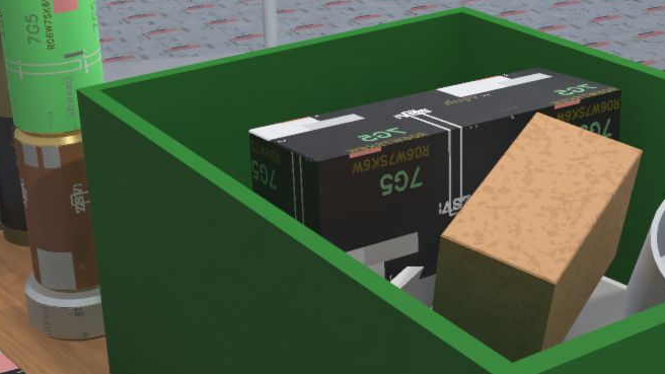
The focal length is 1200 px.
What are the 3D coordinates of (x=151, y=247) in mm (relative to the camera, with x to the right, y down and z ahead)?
(-104, 35, 686)

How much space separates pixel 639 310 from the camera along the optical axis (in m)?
0.63

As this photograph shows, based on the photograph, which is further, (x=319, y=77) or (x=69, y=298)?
(x=69, y=298)

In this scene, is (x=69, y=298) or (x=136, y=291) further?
(x=69, y=298)

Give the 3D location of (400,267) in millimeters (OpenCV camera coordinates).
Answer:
(37, 44, 660)

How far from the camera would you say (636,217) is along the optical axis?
76.5 cm

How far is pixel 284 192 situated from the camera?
0.65m

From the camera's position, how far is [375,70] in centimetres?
83.9

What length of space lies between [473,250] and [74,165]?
394mm

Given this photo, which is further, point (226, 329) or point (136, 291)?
point (136, 291)

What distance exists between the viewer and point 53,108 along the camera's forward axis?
82.0 cm

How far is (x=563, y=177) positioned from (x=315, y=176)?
12.6cm

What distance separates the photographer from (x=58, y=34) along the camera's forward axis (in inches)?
31.54

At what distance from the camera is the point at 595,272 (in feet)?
1.96

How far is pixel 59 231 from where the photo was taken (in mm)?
855

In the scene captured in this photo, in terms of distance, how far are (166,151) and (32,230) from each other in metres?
0.27

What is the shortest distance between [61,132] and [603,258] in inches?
15.71
